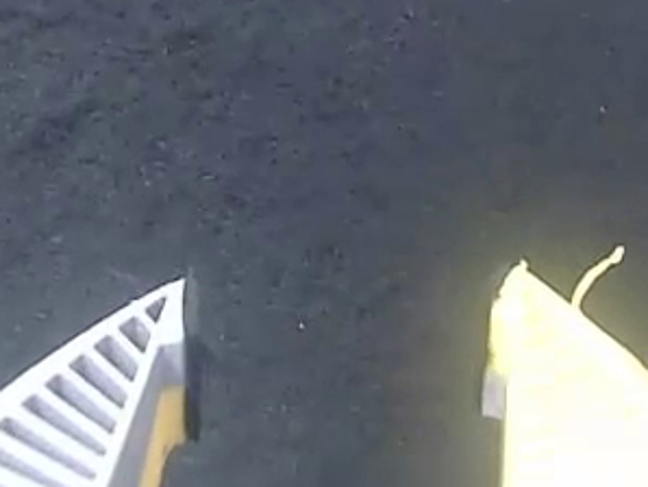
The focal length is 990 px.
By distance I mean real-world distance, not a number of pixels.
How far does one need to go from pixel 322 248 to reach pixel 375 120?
3.7 centimetres

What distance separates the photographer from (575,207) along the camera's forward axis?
232 mm

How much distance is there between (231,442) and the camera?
18.7 cm

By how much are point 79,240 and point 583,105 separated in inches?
5.06

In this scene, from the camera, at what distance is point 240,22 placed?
0.765ft

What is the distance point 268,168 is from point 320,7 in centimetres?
5.1

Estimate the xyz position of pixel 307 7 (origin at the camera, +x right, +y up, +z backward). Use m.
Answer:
(-0.004, 0.058, -0.240)

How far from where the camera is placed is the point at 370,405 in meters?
0.197

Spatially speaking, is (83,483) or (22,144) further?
(22,144)

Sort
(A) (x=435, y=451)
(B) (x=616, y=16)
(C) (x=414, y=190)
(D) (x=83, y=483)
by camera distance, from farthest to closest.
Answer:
(B) (x=616, y=16), (C) (x=414, y=190), (A) (x=435, y=451), (D) (x=83, y=483)

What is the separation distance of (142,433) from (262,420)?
3.73 inches

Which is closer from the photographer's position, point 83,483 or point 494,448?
point 83,483

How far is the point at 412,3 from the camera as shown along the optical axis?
0.819 feet

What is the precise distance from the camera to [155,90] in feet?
0.718

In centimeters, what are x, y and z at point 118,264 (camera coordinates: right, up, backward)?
(-4.1, -0.4, -19.8)

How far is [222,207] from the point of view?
0.209 m

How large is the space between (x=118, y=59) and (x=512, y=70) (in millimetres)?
98

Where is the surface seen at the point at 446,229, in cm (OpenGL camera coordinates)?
(2.7, 0.3, -22.0)

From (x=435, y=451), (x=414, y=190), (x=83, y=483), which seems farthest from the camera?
(x=414, y=190)

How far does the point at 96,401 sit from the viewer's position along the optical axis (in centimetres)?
9.6

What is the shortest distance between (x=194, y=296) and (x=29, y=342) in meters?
0.032

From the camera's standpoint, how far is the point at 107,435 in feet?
0.301

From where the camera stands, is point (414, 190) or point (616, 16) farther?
point (616, 16)
